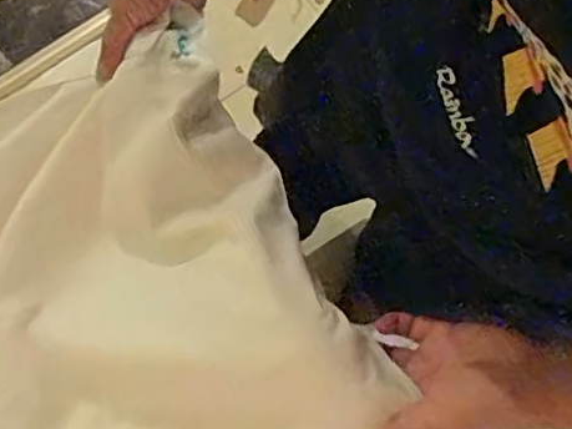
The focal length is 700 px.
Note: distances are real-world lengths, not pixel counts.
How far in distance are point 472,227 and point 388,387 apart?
128 mm

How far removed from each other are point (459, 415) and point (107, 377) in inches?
12.19

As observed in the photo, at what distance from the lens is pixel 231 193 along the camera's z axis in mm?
566

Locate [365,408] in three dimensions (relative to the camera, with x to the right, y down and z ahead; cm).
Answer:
(5.4, 13.4, 50.8)

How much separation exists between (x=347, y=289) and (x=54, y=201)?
267mm

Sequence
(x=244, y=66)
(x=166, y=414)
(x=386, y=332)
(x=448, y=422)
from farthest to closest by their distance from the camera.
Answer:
(x=244, y=66), (x=166, y=414), (x=386, y=332), (x=448, y=422)

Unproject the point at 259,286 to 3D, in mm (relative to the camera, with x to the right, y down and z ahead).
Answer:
(-21, 54, 540)

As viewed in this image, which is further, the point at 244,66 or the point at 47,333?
the point at 244,66

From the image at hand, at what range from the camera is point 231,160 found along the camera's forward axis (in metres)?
0.566

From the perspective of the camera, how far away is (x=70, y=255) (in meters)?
0.616

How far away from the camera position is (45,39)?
1374 mm

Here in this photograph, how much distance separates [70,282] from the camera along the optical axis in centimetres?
62.4

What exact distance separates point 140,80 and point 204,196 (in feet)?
0.352

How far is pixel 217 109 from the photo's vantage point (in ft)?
1.919

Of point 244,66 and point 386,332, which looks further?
point 244,66

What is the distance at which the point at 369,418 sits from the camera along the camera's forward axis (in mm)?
508

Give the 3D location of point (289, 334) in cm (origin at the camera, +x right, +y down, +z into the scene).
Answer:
(0.2, 8.7, 52.3)

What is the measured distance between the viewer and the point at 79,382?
2.114 feet

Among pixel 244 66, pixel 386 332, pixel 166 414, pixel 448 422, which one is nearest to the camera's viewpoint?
pixel 448 422

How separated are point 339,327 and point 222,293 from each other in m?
0.101

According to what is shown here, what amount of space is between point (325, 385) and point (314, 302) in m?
0.059

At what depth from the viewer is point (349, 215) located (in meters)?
0.554

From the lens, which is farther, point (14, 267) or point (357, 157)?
point (14, 267)
